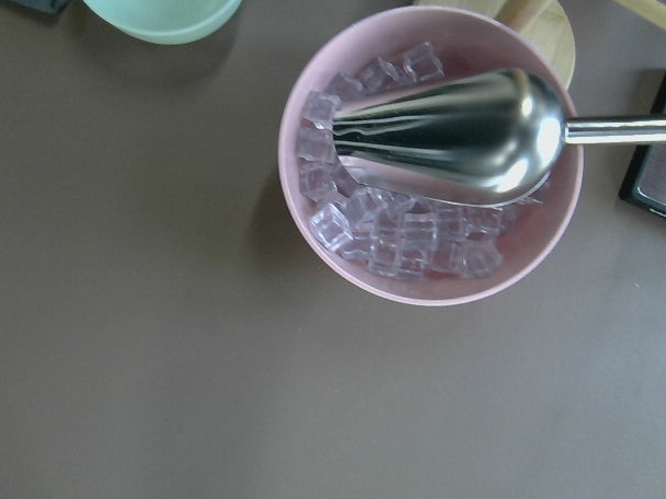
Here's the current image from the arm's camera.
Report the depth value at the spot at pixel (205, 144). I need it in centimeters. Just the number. 40.2
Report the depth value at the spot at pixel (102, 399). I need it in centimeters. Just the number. 38.8
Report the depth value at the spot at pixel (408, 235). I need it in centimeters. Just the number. 31.8
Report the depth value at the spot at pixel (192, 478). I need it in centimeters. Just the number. 38.9
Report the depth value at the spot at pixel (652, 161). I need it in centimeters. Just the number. 41.2
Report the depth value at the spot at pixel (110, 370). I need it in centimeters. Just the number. 38.9
